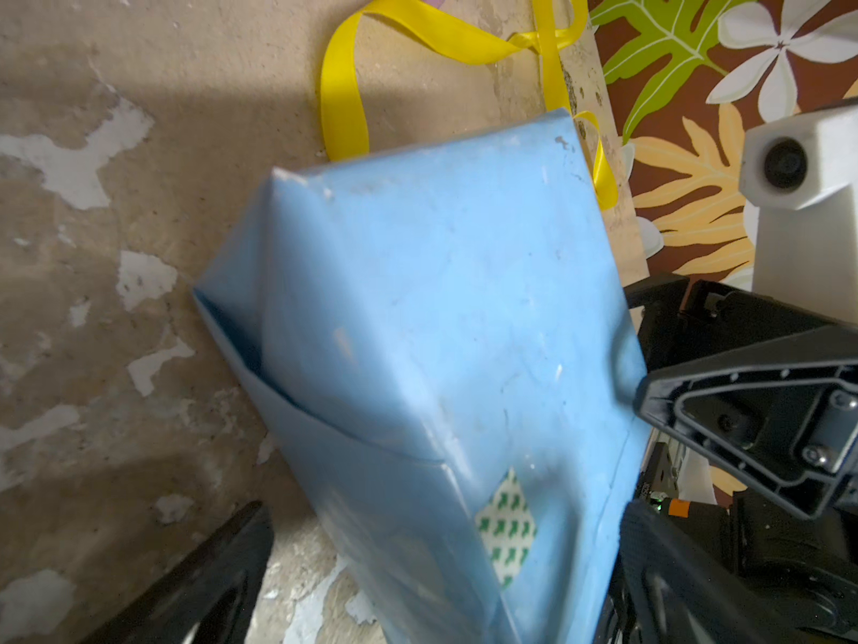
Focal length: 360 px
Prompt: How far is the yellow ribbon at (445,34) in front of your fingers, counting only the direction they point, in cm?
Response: 19.7 cm or so.

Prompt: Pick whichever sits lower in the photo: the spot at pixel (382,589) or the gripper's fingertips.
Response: In the photo, the spot at pixel (382,589) appears lower than the gripper's fingertips.

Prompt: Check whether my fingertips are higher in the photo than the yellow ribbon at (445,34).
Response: No.

